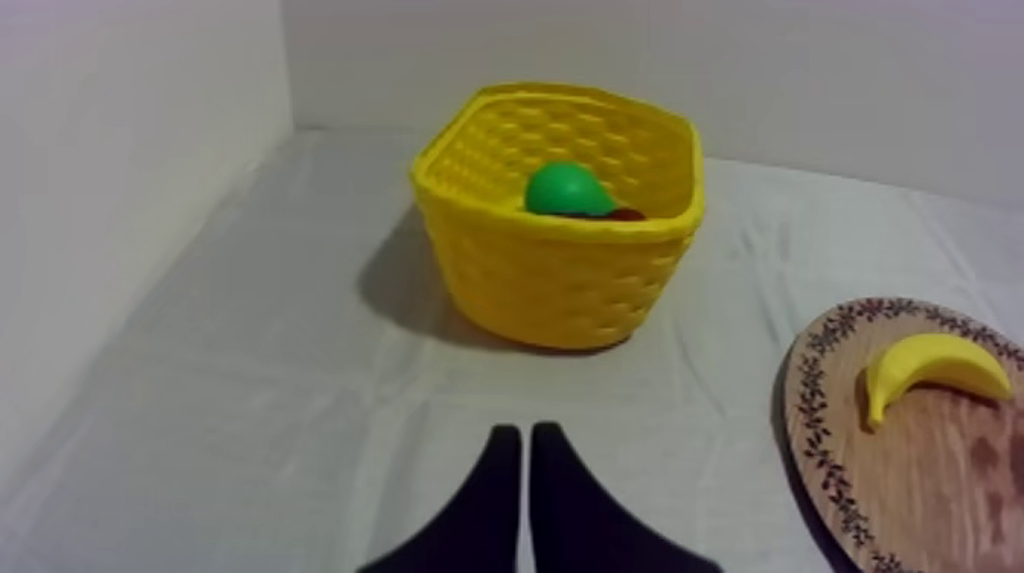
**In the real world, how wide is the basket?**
approx. 17.2cm

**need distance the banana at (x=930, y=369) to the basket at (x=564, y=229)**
approx. 28.7cm

